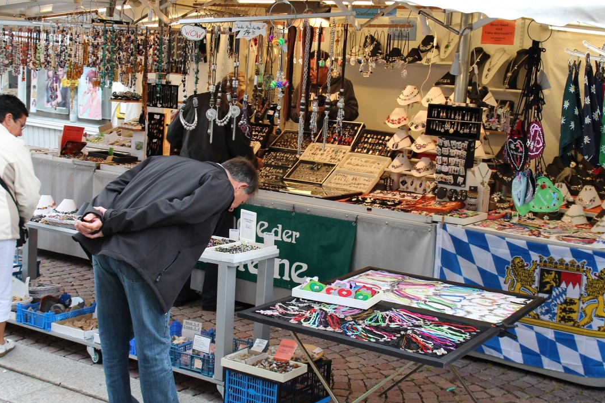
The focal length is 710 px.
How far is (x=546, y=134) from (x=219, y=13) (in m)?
3.50

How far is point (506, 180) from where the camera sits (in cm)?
620

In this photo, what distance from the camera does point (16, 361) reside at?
470 centimetres

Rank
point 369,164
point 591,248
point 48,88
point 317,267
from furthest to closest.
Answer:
point 48,88 > point 369,164 > point 317,267 > point 591,248

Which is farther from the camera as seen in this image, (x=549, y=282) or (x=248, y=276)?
(x=248, y=276)

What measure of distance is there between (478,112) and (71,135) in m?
4.46

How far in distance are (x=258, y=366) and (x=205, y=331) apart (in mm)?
724

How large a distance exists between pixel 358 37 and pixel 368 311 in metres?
4.34

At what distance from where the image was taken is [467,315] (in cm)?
363

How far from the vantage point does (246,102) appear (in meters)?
5.92

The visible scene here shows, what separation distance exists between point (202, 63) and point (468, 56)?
12.2 ft

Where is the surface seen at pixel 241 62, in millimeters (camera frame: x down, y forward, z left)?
(-1539, 7848, 679)

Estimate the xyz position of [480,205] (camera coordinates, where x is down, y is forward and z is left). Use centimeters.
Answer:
(3, 553, -140)

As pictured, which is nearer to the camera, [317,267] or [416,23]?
[317,267]

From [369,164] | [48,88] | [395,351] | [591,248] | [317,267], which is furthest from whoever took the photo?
[48,88]

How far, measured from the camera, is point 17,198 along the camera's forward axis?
4.67 metres

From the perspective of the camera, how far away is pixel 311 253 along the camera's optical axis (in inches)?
223

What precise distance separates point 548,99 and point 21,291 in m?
4.99

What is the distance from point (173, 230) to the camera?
338cm

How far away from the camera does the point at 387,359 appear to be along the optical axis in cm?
512

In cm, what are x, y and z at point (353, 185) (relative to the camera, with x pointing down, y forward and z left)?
(-14, 639, -46)

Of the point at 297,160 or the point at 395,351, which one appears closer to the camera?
the point at 395,351

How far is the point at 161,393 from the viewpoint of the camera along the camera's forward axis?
352 centimetres
